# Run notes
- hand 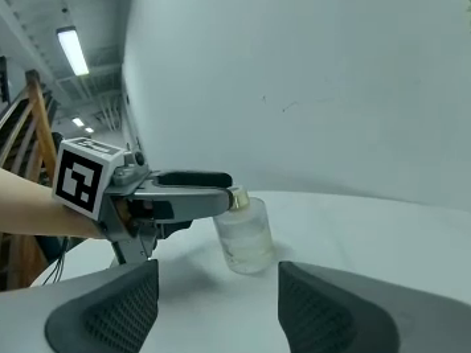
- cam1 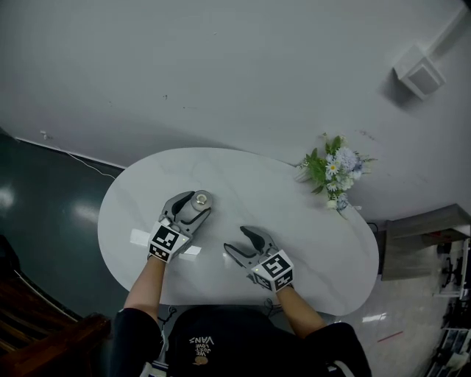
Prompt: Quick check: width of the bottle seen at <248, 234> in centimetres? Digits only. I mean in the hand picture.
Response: 6.2

